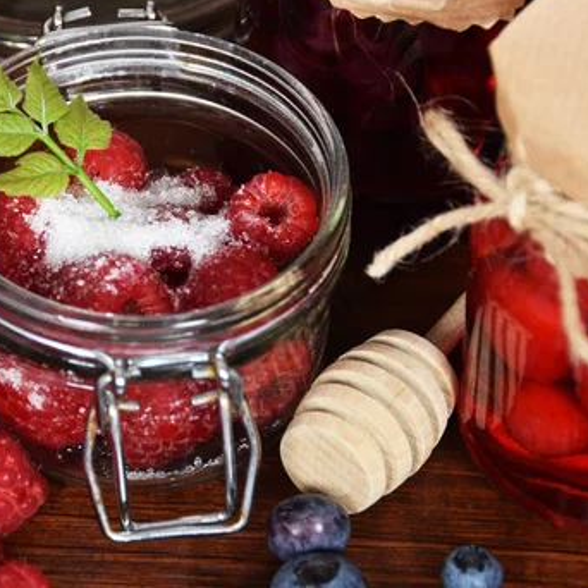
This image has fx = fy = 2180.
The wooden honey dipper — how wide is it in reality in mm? roughly 26 millimetres
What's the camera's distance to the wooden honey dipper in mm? roughly 420 millimetres
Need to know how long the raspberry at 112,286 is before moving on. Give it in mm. roughly 23 millimetres
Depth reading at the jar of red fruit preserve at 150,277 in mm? roughly 422 millimetres
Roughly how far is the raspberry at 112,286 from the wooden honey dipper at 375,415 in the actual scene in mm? roughly 56 millimetres
